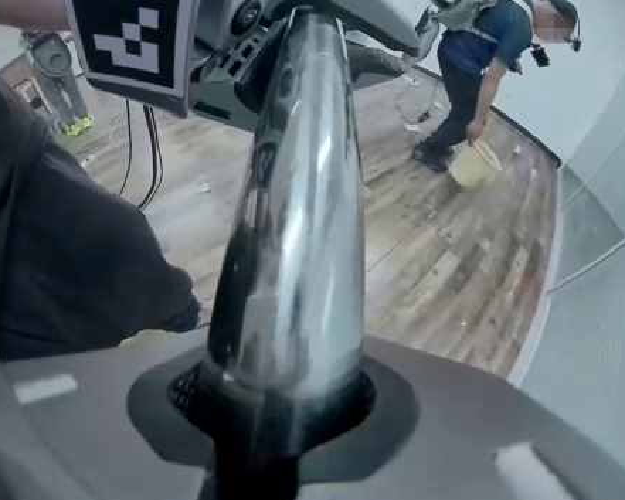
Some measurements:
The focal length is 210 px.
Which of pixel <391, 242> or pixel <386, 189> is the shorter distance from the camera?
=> pixel <391, 242>
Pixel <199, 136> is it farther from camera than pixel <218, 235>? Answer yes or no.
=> yes
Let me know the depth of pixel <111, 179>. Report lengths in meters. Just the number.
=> 1.10
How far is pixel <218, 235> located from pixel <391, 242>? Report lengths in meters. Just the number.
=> 0.89
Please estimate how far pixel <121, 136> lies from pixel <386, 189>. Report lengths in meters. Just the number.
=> 2.24
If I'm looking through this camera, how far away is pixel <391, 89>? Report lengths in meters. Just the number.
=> 2.06
